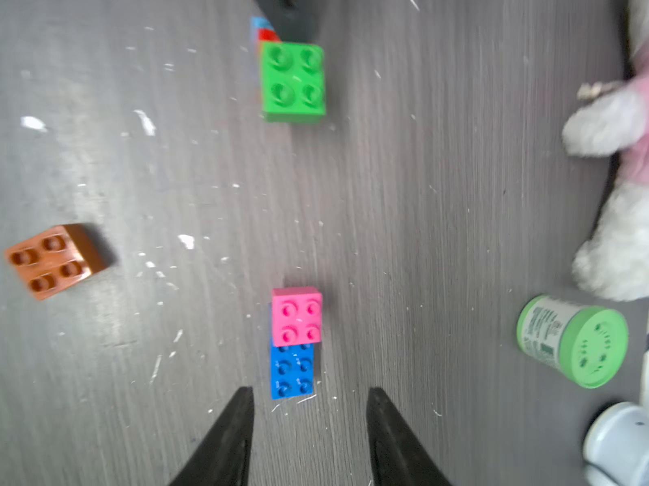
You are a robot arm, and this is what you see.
Depth comparison between point [452, 167] and the darker blue bar at [291, 369]: which is farther?
point [452, 167]
What depth would a depth sensor at the camera report for the pink brick at [297, 316]? No need to be exact.
approx. 7 in
What margin of depth does point [303, 406] have over point [242, 462]? No need to be exact.
approx. 6 in
Tell me the distance from the viewpoint to the orange brick at [53, 260]. No need to be exact.
approx. 6 in
Is point [30, 215] or is point [595, 218] the farther one from the camera?
point [595, 218]
Report the point-to-point distance between the pink brick at [297, 316] and point [452, 167]. No need to be exact.
approx. 7 in
